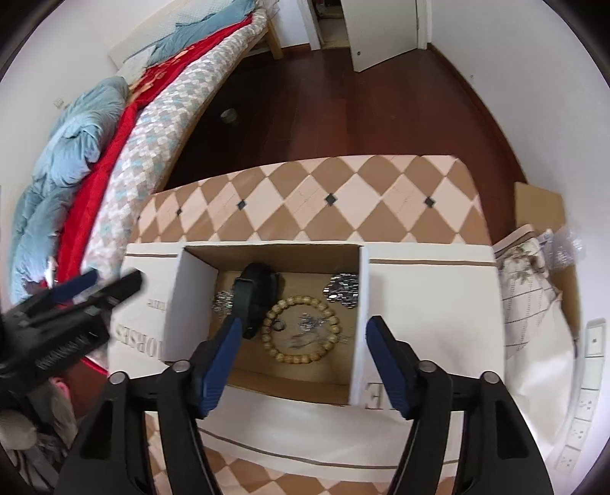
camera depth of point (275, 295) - 0.24 metres.
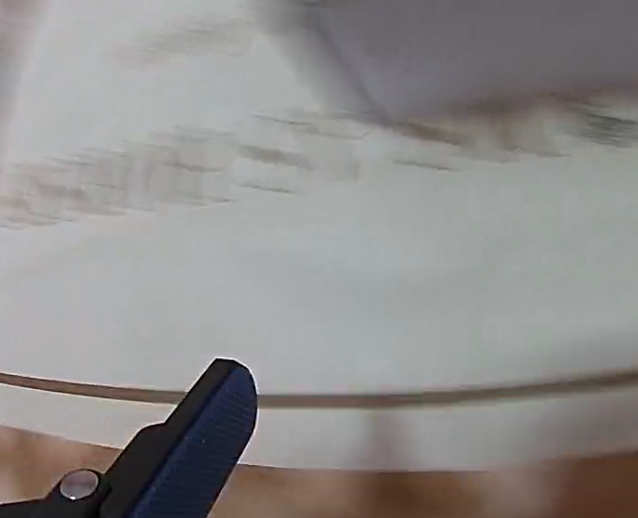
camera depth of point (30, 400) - 0.24 metres.
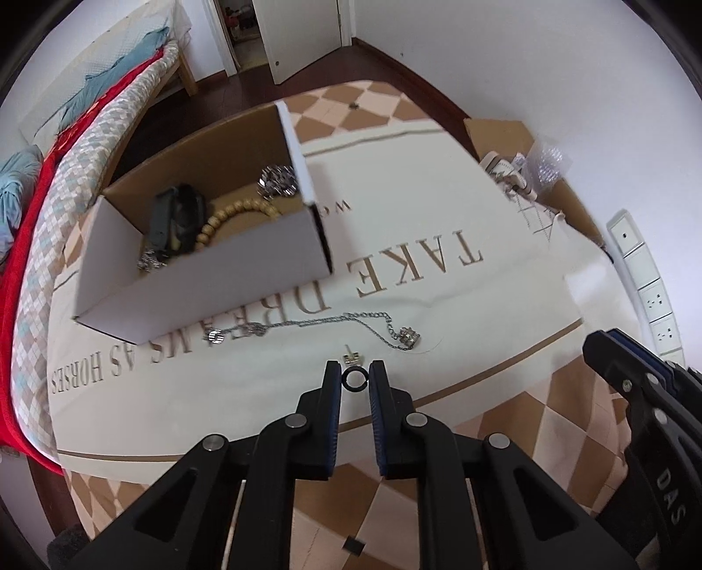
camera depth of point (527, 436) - 0.13 metres.
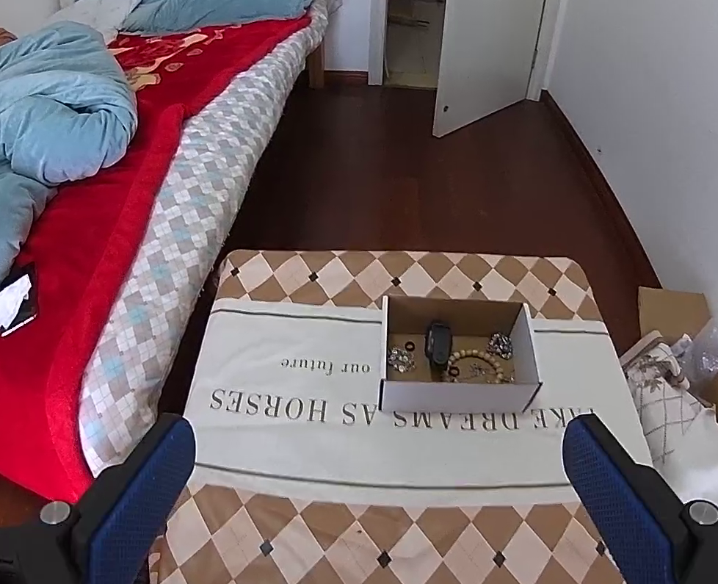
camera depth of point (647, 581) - 0.06 metres.
